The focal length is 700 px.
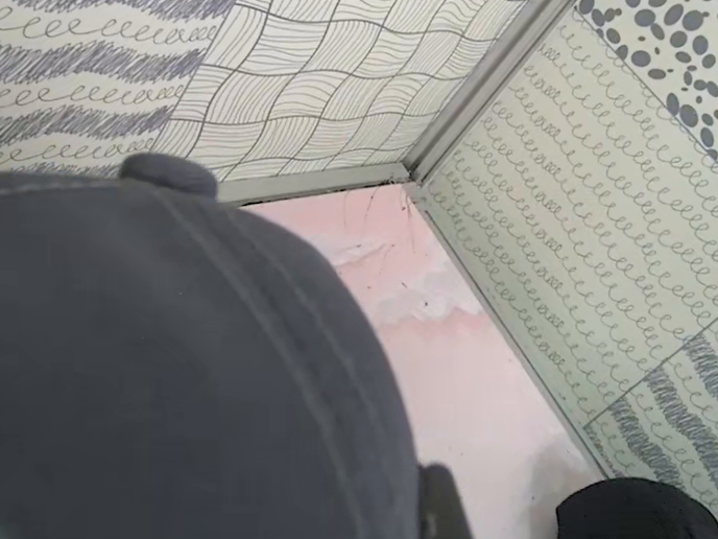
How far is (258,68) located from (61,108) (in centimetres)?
15.2

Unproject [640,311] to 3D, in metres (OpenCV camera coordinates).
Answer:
(0.298, 0.038, 0.747)

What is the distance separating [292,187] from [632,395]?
415 mm

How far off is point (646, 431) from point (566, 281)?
0.16 metres

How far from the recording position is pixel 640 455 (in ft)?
2.55

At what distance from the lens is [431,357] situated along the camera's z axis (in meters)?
0.68

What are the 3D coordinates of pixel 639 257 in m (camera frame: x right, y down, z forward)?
(0.296, -0.015, 0.735)

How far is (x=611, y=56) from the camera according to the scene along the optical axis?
2.343ft

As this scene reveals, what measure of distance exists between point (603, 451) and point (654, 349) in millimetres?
129

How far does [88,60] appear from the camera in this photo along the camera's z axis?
45.3cm

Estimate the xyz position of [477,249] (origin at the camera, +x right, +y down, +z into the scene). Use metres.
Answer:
(0.148, -0.028, 0.874)

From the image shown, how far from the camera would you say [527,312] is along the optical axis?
84.1 cm

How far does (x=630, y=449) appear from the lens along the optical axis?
30.87 inches

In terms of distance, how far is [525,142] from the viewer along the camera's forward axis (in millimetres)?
803

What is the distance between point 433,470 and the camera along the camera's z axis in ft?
0.33

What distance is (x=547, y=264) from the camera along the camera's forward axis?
0.81 m
